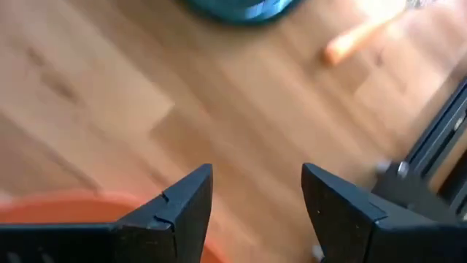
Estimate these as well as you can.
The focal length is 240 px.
Give me the width of the handle, please. Roughly is fine. Answer in a sentence. It measures about 2 centimetres.
